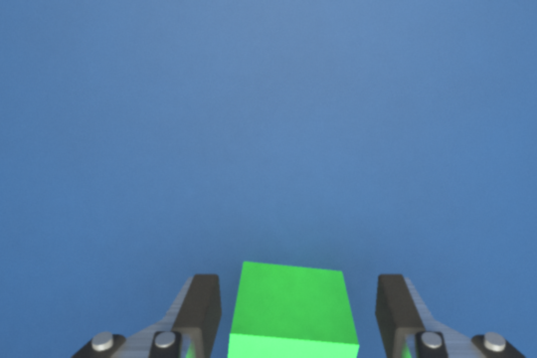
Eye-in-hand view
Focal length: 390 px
Q: How far is the cube laterally from where the fingertips are? Answer in a sentence.
A: For the fingers to line up with the cube, the hand should shift 0.1 in left.
Q: Quick check: fingertips to the cube, along the approach axis, how far? Answer in a sentence.
A: Moving straight along its axis, the tool tip reaches the level of the cube after 0.9 in.
